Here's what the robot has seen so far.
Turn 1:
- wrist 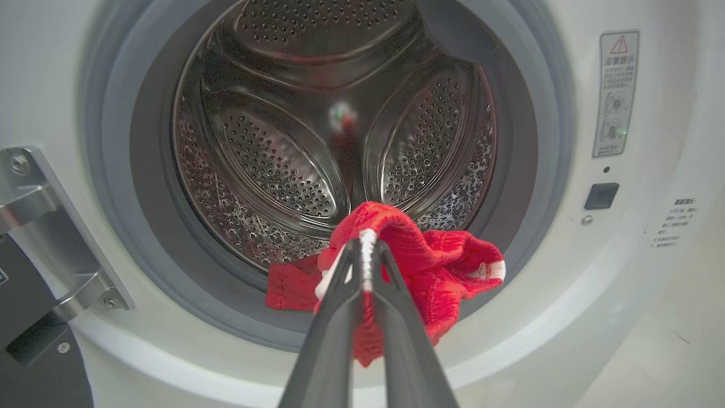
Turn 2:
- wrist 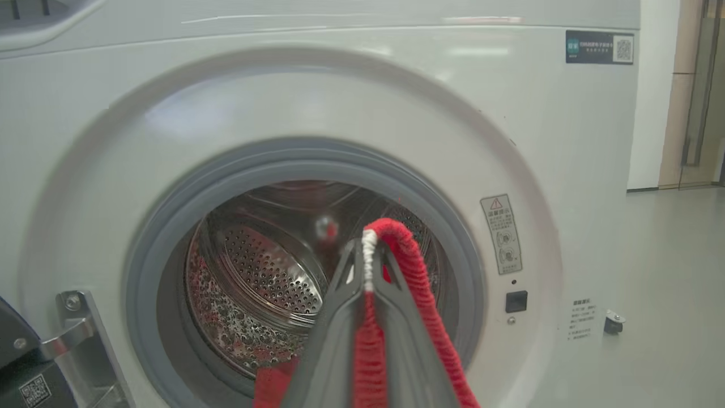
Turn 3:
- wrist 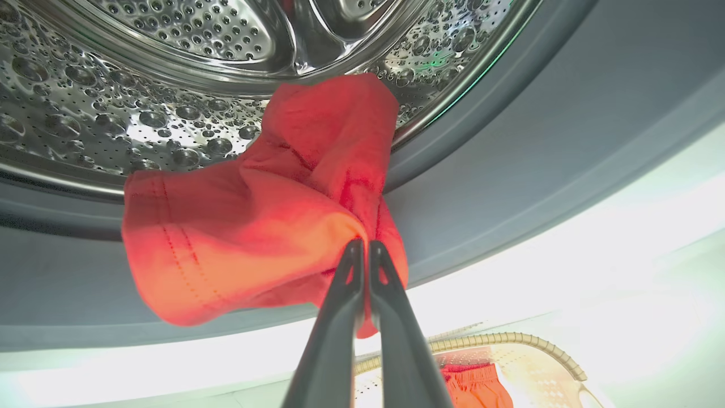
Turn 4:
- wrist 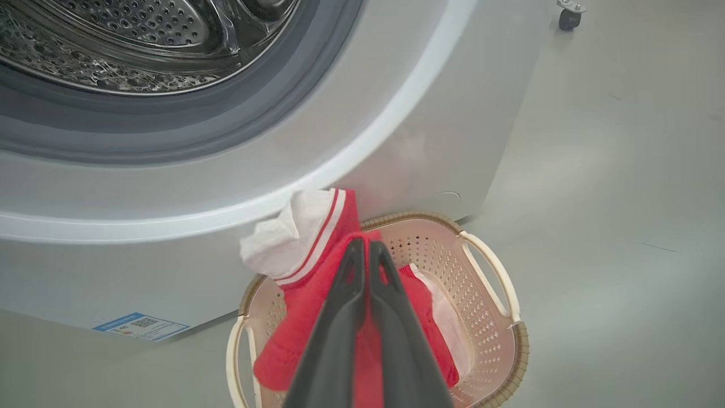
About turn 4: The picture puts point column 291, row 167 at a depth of 26.6 cm.
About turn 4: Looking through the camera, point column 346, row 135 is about 25.5 cm away.
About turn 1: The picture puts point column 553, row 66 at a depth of 15.6 cm.
